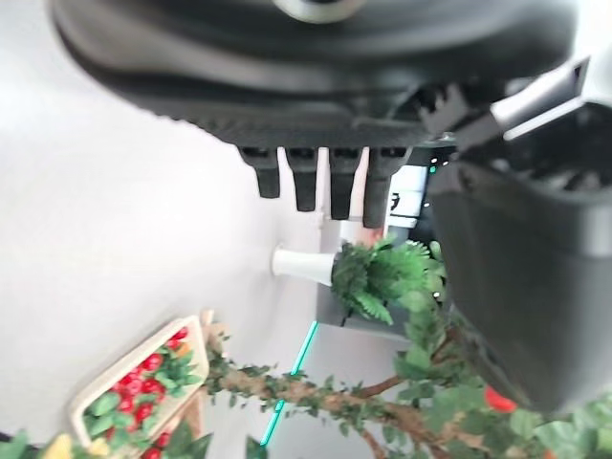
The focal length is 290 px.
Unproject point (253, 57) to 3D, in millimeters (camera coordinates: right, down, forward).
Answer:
(-13, -34, 55)

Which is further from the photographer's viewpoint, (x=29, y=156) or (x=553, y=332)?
(x=29, y=156)

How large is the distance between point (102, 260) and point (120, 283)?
3.85 inches

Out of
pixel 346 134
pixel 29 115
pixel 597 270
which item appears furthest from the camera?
pixel 29 115

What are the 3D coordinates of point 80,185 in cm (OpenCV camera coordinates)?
(-59.9, -12.7, 71.8)

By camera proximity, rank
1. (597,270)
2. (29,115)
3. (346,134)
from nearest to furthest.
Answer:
1. (597,270)
2. (346,134)
3. (29,115)

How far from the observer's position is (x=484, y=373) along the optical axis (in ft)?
0.32

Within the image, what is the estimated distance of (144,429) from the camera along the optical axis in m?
0.89

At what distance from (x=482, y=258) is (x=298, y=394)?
47.49 inches

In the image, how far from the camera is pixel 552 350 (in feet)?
0.23

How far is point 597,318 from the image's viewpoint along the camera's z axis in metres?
0.06

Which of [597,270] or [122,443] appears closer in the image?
[597,270]

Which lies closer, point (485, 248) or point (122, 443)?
point (485, 248)

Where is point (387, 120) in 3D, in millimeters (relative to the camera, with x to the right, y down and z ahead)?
(15, -27, 69)

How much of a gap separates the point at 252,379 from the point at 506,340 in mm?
1233

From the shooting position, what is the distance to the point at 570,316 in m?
0.06

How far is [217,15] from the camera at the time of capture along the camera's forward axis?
5.1 cm

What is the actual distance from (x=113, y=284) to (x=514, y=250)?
39.89 inches

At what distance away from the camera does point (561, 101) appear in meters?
0.06

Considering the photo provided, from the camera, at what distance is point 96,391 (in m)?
0.75

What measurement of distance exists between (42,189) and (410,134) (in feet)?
2.81

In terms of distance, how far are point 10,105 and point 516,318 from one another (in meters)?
0.87

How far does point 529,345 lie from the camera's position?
7.4 cm
